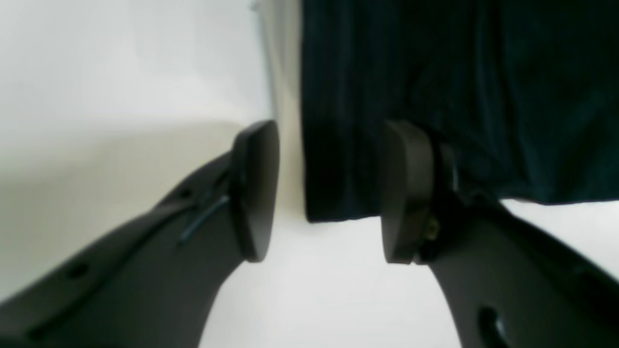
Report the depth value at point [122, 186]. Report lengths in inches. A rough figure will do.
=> Roughly 5 inches.
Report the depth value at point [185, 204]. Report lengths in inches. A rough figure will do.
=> Roughly 3 inches.
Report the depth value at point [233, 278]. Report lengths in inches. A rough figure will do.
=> Roughly 5 inches.
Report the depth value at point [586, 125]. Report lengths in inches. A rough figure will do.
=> Roughly 5 inches.
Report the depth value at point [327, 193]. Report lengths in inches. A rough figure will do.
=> Roughly 5 inches.
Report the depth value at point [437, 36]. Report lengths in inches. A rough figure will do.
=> Roughly 5 inches.
